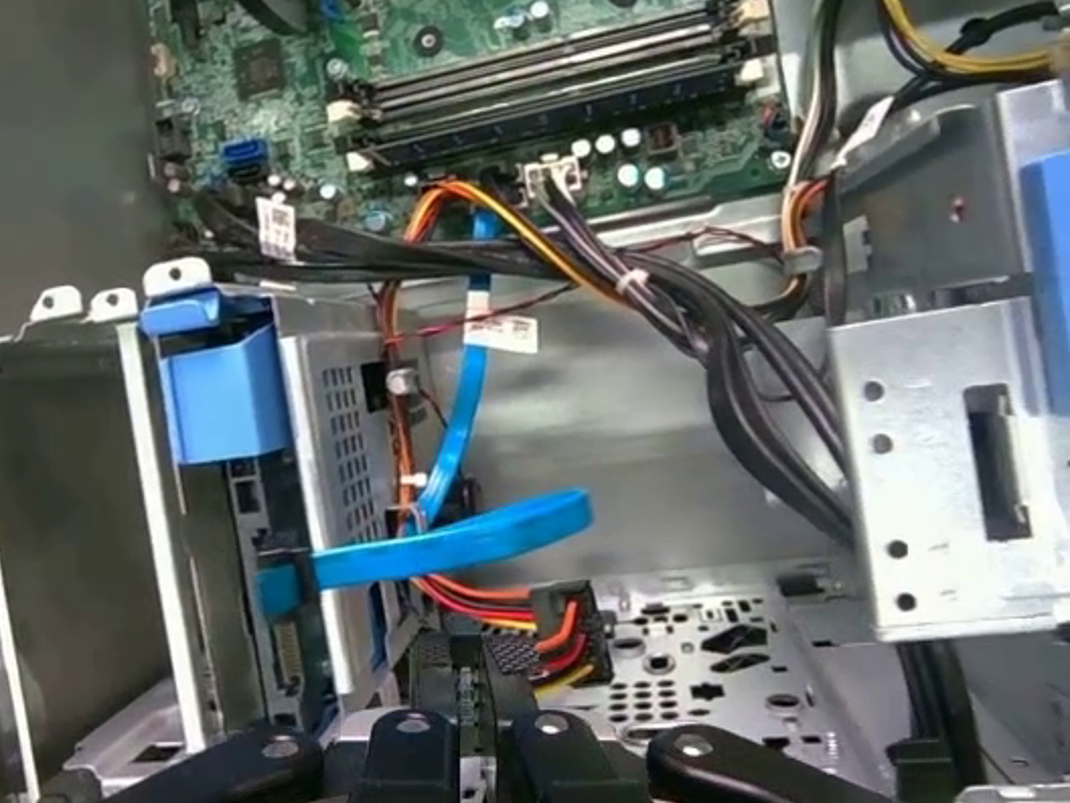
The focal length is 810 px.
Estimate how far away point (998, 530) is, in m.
0.146
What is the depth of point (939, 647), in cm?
16.7
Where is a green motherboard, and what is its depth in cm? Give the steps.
Position in the image: (410, 27)
Edge pixels: (153, 49), (773, 49)
Size in the image = 773 - 153 = 620 px
Physical size: about 24.3 cm
Distance from the camera = focal length * physical size / size in the image = 810 * 24.3 / 620 = 31.7 cm
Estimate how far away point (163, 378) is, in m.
0.189
